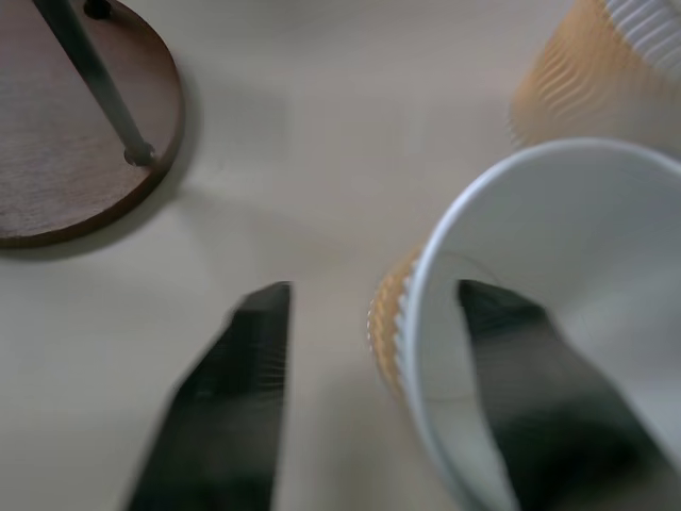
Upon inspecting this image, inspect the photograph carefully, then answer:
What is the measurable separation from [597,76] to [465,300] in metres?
0.109

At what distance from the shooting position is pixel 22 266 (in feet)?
0.481

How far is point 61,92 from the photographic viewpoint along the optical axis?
0.159 meters

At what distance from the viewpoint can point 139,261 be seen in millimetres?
154

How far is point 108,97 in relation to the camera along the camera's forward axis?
0.407ft

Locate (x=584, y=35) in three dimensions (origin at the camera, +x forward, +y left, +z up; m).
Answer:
(0.145, -0.087, 0.076)

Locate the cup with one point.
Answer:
(553, 276)

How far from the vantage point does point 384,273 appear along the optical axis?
0.550 ft

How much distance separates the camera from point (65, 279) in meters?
0.148

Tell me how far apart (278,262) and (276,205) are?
2.4cm

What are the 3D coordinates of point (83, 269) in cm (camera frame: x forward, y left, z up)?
(15.0, 9.0, -0.5)

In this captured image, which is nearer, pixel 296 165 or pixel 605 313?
pixel 605 313

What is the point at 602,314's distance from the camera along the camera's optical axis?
0.127m

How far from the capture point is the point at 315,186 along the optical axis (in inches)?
6.93

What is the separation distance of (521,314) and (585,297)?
0.067m

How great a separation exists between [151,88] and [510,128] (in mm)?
157

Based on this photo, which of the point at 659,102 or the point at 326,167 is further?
the point at 326,167
